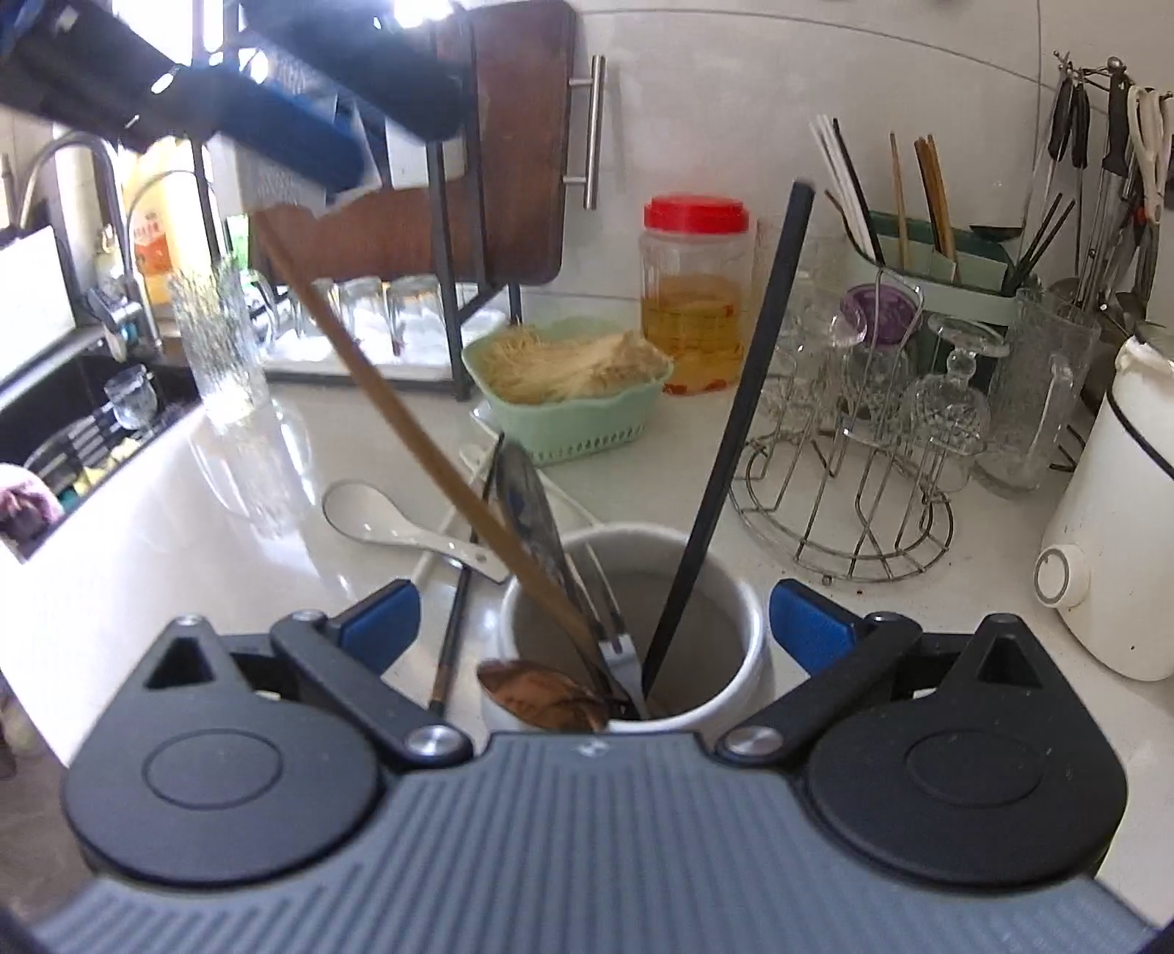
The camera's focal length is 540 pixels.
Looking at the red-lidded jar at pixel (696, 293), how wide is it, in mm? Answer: Approx. 96 millimetres.
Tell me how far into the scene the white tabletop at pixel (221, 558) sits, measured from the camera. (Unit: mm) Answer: Approx. 305 millimetres.
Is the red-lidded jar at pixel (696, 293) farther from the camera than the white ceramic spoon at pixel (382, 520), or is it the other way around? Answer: The red-lidded jar.
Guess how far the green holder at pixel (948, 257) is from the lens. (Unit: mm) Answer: Approx. 360 millimetres.
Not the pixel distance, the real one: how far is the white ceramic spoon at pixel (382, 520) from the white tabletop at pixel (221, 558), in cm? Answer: Approx. 13 centimetres.
